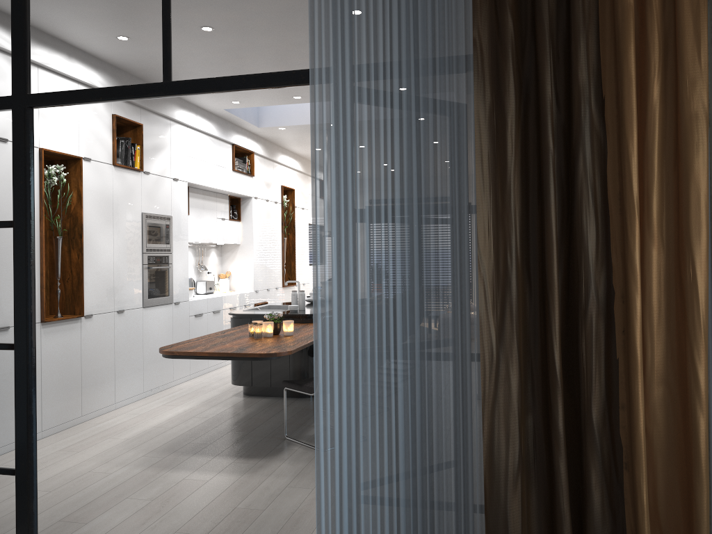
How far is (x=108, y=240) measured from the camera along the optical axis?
5956 mm

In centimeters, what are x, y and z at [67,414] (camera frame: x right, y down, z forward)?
(-251, 142, 535)

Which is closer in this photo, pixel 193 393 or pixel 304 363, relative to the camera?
pixel 304 363

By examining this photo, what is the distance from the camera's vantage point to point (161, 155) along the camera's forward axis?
22.7 ft

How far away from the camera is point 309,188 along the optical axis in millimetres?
12177

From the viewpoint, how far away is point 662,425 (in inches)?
67.1

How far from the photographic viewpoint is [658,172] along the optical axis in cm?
172

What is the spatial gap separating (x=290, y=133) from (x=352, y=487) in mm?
7878

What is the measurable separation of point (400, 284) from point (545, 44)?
0.82 metres

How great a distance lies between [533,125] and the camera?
1781mm

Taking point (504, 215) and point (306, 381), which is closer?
point (504, 215)

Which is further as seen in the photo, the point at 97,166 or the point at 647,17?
the point at 97,166

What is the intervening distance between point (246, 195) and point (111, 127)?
3257 millimetres

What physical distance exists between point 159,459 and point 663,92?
4.10 meters

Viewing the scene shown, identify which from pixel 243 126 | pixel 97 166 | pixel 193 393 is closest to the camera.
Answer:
pixel 97 166

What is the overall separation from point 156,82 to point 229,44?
0.34 m

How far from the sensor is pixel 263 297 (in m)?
9.76

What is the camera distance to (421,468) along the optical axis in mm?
1915

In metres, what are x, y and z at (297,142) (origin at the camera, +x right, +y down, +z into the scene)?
(-0.95, -1.78, 10.09)

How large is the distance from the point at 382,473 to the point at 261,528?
1.68 meters

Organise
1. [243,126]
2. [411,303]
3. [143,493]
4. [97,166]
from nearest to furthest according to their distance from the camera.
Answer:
[411,303], [143,493], [97,166], [243,126]

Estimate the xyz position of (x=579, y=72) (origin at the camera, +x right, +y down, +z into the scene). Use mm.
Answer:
(633, -505, 1745)

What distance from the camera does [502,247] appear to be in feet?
5.69
